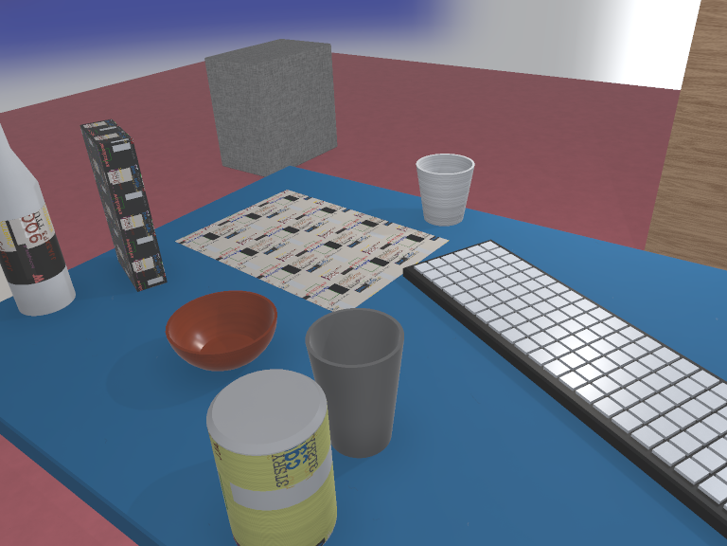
Input: For the log: distance between the surface at (83, 469) and the can near (274, 464)?
Output: approx. 21.6cm
Input: What's the distance from my viewpoint to the box near (124, 202)?
Output: approx. 64.9cm
Input: Who's farther from the camera here, the can near (274, 464) or the cup near (358, 386)?
Output: the cup
Input: Give the depth of the surface at (510, 358) relative to the camera.
Output: approx. 56.0cm
